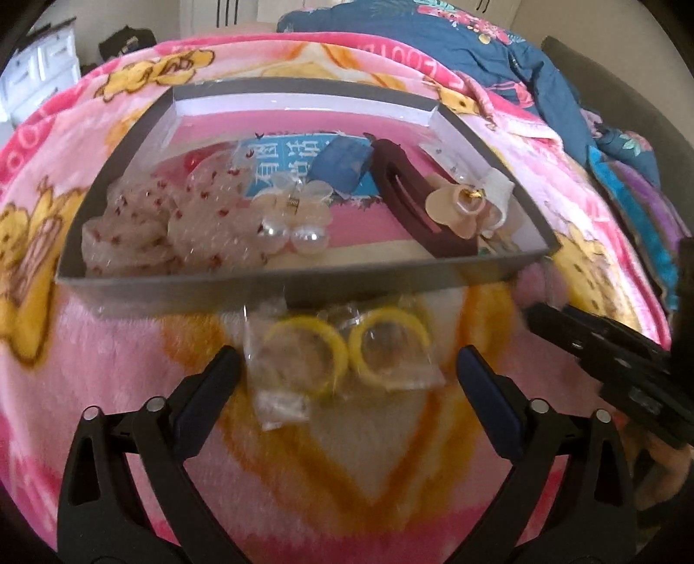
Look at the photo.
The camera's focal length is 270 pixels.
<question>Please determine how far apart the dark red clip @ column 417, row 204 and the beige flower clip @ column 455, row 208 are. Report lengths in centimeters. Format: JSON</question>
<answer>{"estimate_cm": 3.3}</answer>
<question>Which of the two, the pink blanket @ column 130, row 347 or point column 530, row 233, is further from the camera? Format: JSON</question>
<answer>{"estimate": "point column 530, row 233"}</answer>
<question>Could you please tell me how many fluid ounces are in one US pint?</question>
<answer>16 US fluid ounces</answer>
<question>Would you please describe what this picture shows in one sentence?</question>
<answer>A black gripper is held over a pink patterned blanket, where an open box of assorted hair accessories sits behind a small clear packet.</answer>
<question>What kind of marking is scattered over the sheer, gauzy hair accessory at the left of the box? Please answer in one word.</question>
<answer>Hearts</answer>
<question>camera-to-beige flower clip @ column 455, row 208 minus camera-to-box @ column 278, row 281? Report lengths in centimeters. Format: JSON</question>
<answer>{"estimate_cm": 3.4}</answer>
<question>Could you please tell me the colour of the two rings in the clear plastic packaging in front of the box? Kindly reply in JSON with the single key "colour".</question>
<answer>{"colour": "yellow"}</answer>
